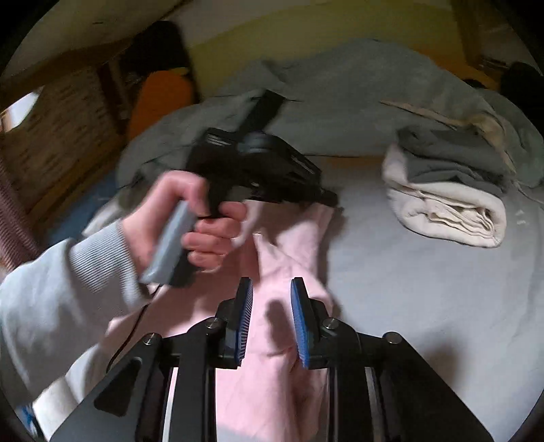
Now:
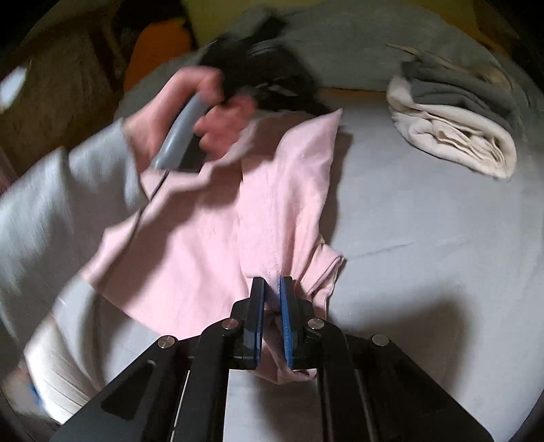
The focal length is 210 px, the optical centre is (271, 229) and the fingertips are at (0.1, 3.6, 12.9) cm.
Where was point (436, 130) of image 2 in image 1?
[428, 211]
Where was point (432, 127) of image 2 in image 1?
[425, 207]
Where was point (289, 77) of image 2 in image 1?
[282, 174]
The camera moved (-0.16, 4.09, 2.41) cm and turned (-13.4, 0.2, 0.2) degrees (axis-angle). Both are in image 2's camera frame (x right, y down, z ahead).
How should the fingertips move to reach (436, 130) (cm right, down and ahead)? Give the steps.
Same point in image 1: (428, 211)
Lens distortion: too large to triangulate
Depth by eye ≈ 15.7 cm
Right of the camera ≈ 18.2 cm
Down from the camera ≈ -11.0 cm
Offset = (right, down, depth) − fingertips = (18.2, -11.0, 15.7) − (0.1, 3.6, 12.9) = (18.1, -14.6, 2.8) cm
Between the fingers? no
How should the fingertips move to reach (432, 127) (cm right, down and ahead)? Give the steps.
Same point in image 1: (425, 207)
Lens distortion: too large to triangulate
Depth by eye ≈ 15.9 cm
Right of the camera ≈ 17.9 cm
Down from the camera ≈ -11.4 cm
Offset = (right, down, depth) − fingertips = (17.9, -11.4, 15.9) − (0.1, 3.6, 12.9) = (17.8, -15.0, 3.0) cm
Between the fingers? no
